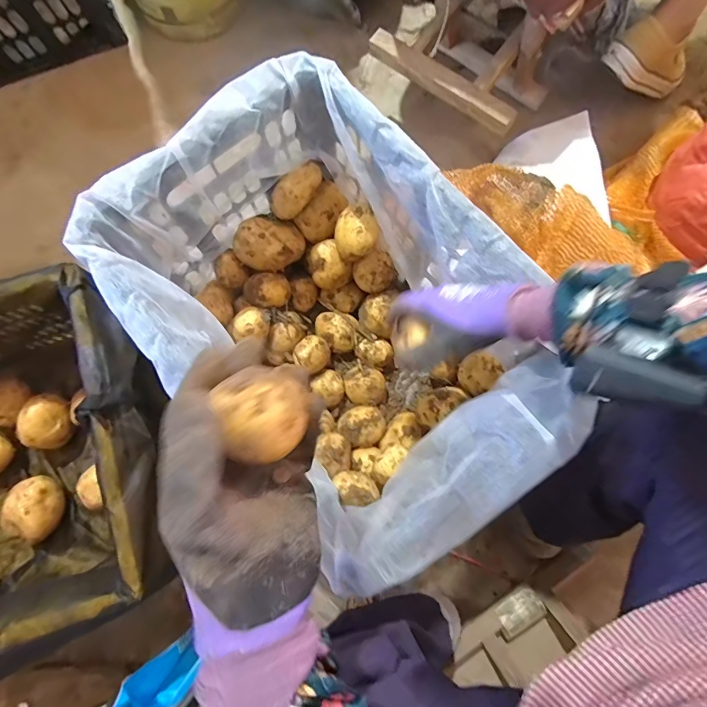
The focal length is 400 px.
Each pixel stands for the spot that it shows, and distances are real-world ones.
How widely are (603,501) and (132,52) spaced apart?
3.670 ft

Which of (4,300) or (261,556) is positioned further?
(4,300)

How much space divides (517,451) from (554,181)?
54.1 centimetres

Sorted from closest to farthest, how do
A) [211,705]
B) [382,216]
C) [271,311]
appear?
[211,705] < [382,216] < [271,311]

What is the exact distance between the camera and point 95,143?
771 mm

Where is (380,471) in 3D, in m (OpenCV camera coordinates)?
(0.037, 0.158, 0.534)

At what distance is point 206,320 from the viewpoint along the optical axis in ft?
1.558

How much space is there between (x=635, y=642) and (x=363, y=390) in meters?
0.408

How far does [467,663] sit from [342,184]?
72.2cm

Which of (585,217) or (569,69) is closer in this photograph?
(585,217)

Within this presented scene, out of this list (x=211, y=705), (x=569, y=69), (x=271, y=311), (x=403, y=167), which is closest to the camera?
(x=211, y=705)

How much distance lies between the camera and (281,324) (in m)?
0.612

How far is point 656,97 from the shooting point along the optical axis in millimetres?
785

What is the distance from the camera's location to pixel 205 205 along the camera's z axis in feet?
1.628

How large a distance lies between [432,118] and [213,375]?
755mm

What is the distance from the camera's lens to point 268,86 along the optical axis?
0.453 meters

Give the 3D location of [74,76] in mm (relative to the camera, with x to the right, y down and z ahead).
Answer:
(-560, -557, 797)

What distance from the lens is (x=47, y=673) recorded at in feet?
1.918

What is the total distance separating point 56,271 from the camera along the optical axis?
1.597 feet

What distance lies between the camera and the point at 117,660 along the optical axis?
0.617m

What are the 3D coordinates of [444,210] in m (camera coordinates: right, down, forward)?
(0.099, -0.156, 0.432)

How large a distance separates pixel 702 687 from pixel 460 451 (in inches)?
8.82
